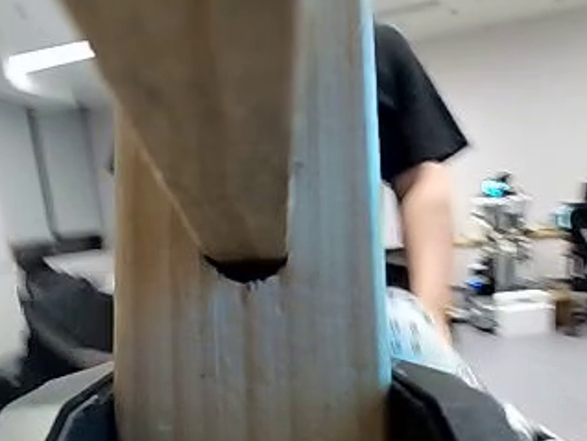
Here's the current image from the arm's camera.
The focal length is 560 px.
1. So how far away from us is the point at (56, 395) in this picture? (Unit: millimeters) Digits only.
75
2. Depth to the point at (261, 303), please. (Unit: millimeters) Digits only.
79
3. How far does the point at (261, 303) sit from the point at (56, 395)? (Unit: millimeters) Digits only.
33
